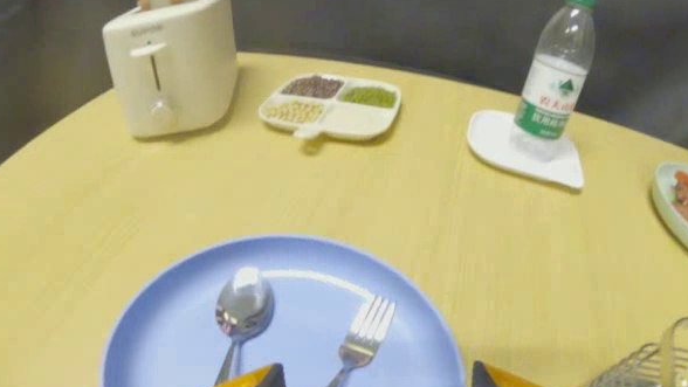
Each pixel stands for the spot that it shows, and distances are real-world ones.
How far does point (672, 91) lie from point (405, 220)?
602 millimetres

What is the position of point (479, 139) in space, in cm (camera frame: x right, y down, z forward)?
(15.9, -7.6, 43.5)

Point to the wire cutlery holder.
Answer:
(687,384)

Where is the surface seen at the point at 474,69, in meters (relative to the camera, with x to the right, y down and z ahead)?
(0.231, -0.266, 0.641)

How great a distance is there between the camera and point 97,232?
0.995ft

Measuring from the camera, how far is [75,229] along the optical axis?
0.305 m

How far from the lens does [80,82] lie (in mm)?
678

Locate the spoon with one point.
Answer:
[242,312]

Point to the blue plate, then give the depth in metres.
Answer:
(171,346), 0.207 metres

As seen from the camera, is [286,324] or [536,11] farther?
[536,11]

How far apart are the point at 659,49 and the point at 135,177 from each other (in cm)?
80.4

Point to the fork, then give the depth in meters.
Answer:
[336,378], 0.197 meters

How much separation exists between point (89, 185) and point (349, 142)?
0.301 m

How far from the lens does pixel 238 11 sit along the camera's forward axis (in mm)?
714

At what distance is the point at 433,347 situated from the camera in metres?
0.205

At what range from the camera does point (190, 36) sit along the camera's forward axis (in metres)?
0.352

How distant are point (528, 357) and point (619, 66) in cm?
60.0

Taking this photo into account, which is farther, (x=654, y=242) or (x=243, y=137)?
(x=243, y=137)

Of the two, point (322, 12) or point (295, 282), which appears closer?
point (295, 282)

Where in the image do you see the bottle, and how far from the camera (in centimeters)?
[559, 78], 33.7 centimeters

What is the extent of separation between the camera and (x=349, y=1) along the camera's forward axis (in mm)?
634

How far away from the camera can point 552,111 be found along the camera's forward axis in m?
0.362
